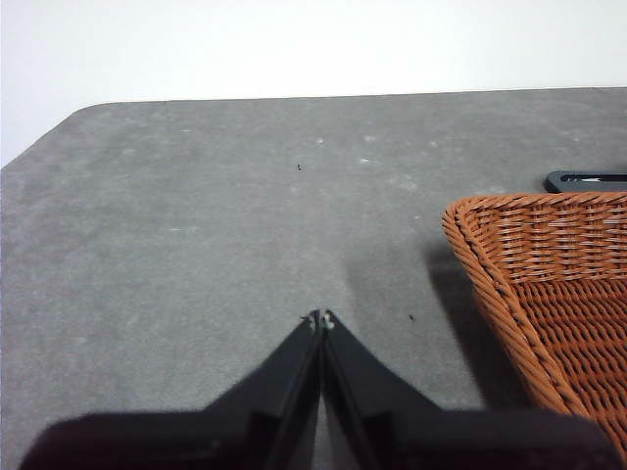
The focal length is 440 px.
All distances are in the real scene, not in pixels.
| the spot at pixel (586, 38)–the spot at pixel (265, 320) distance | 73.1 cm. |
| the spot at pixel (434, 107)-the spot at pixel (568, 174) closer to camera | The spot at pixel (568, 174). |
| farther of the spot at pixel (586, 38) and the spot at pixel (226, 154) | The spot at pixel (586, 38). |
